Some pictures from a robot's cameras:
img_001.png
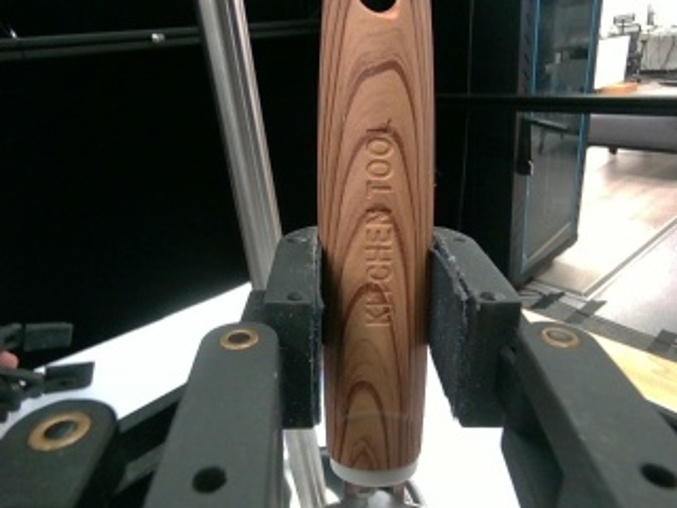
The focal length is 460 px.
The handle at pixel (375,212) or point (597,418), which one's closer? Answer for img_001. Point (597,418)
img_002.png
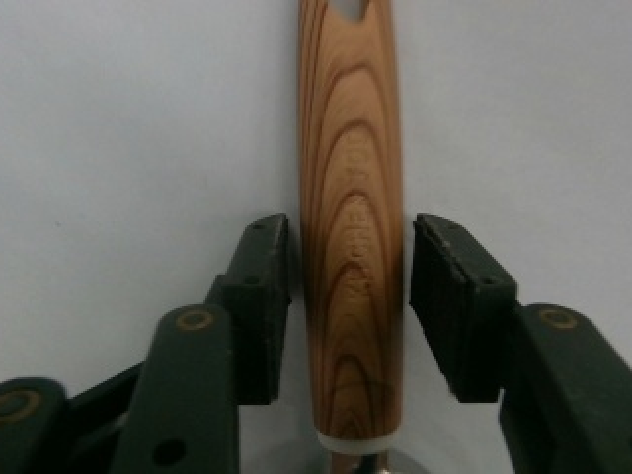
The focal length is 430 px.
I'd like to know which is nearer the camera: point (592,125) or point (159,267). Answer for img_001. Point (159,267)
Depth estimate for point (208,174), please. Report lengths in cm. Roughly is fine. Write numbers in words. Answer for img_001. One hundred twenty-eight centimetres
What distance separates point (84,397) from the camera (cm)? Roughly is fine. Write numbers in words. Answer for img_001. Forty-seven centimetres
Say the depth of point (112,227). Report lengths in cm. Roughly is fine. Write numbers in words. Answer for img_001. One hundred fifteen centimetres
